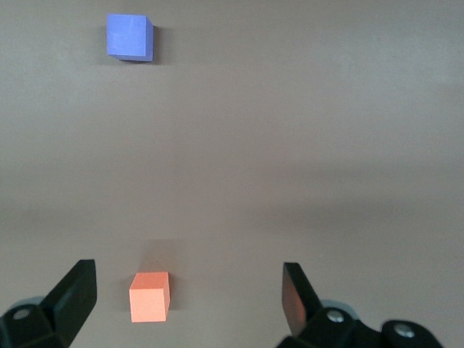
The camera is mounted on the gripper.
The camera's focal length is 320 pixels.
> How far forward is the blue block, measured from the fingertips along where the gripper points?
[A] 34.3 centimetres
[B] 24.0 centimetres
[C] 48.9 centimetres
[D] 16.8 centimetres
[A] 34.3 centimetres
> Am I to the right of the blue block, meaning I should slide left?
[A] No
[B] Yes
[B] Yes
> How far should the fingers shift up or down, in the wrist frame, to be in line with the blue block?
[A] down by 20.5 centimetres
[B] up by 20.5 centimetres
[B] up by 20.5 centimetres
